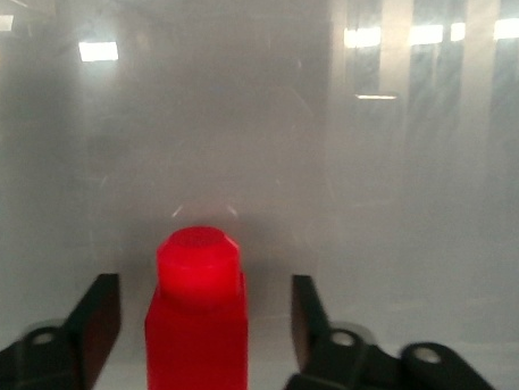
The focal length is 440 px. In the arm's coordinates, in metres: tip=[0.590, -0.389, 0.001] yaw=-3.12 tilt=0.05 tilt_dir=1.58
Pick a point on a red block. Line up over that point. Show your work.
Red block: at (197, 322)
Spot straight below the gripper: (204, 312)
Gap right in the picture ≈ 0.000 m
Gap up in the picture ≈ 0.015 m (measured parallel to the ground, though from here the point appears below the landing spot)
Picture right, in the arm's axes = (cos(yaw), sin(yaw)) = (cos(-3.12), sin(-3.12)) = (-1.000, -0.022)
Picture up, in the arm's axes = (-sin(yaw), cos(yaw)) = (0.022, -1.000)
Move = gap right × picture right + gap up × picture up = 0.000 × (-1.000, -0.022) + 0.015 × (0.022, -1.000) = (0.000, -0.015) m
Goal = tip + move = (0.590, -0.389) + (0.000, -0.015) = (0.590, -0.404) m
Length of the move = √(0.000² + (-0.015)²) = 0.015 m
Lined up before moving (within 0.02 m)? 0.015 < 0.02, so yes
